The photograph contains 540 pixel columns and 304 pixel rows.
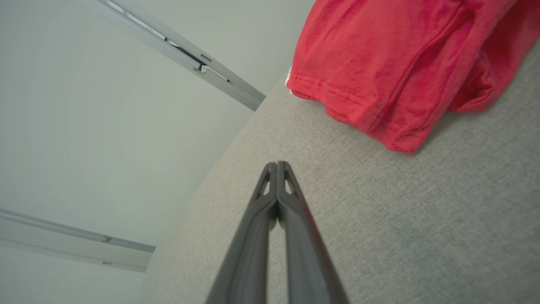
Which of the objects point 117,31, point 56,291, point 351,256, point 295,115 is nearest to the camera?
point 351,256

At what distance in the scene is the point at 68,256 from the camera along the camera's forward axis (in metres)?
0.890

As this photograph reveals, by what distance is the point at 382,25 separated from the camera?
0.449ft

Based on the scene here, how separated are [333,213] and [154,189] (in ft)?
3.102

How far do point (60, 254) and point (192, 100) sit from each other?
92.4 cm

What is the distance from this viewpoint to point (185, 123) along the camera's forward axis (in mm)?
781

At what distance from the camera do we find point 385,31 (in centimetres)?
13.5

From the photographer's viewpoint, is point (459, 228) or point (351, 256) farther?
point (351, 256)

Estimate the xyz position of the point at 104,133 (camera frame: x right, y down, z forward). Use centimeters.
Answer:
(-59.7, -6.2, 74.5)

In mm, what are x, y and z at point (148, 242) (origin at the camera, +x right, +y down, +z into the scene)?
(-648, 496, 1110)

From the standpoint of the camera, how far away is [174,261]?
41.1 cm

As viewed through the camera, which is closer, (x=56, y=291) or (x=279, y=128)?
(x=279, y=128)

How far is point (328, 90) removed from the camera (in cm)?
18.6

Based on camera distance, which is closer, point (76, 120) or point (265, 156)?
point (265, 156)

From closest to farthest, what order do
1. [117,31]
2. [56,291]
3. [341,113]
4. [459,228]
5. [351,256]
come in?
1. [459,228]
2. [351,256]
3. [341,113]
4. [117,31]
5. [56,291]

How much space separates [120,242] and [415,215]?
52.72 inches

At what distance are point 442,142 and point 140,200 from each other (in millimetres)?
1098

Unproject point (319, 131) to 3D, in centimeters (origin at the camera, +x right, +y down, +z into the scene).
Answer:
(5.6, -2.1, 23.1)

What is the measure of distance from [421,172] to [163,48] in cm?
73.5

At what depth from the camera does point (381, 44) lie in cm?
13.7

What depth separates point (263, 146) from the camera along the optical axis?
1.053 ft

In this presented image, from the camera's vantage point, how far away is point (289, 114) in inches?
11.92

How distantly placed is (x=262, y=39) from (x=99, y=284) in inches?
47.81
